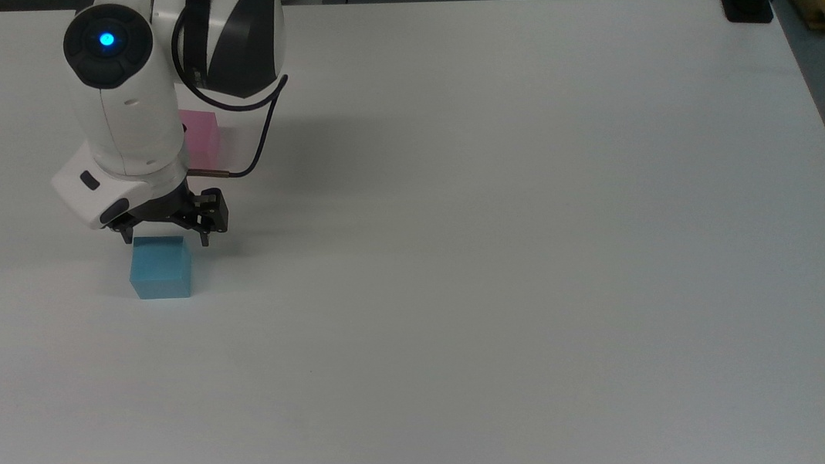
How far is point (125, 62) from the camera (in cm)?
52.8
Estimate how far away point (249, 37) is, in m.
0.596
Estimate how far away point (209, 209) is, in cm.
75.7
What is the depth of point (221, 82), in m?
0.625
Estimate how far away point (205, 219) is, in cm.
80.7
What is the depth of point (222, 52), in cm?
60.0
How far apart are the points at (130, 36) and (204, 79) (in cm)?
10.2
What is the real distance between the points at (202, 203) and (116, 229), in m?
0.115
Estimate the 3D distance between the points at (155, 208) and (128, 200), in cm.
5.6
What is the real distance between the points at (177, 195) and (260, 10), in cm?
21.1
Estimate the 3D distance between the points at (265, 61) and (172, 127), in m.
0.102
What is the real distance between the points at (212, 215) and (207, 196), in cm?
2.2
